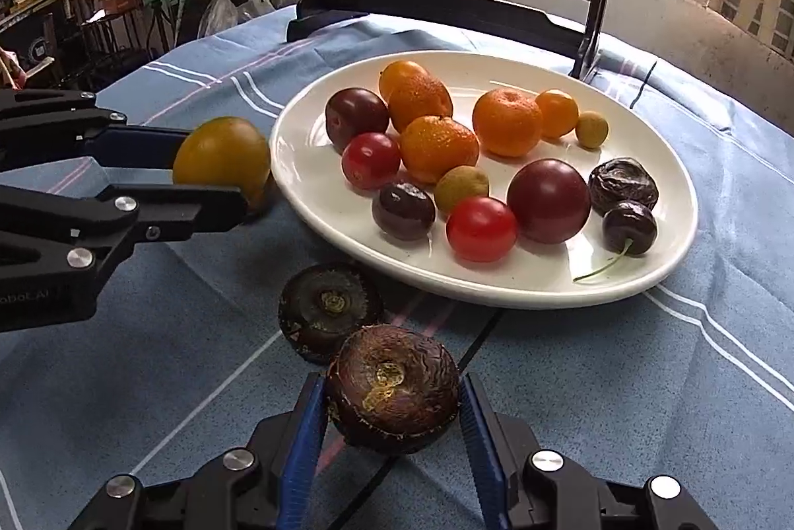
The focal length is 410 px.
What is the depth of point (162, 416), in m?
0.142
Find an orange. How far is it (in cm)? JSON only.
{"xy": [433, 145], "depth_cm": 20.1}
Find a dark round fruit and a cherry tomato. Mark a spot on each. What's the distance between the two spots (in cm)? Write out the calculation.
Dark round fruit: pixel (390, 380), depth ≈ 11.2 cm
Cherry tomato: pixel (482, 226), depth ≈ 16.9 cm
Difference in the image plane ≈ 6.4 cm
Depth difference = 16.9 − 11.2 = 5.7 cm
Straight-line distance = √(difference in the image plane² + depth difference²) = √(6.4² + 5.7²) = 8.6 cm
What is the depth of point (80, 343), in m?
0.159
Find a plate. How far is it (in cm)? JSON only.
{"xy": [532, 276], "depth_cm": 17.9}
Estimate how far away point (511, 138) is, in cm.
22.4
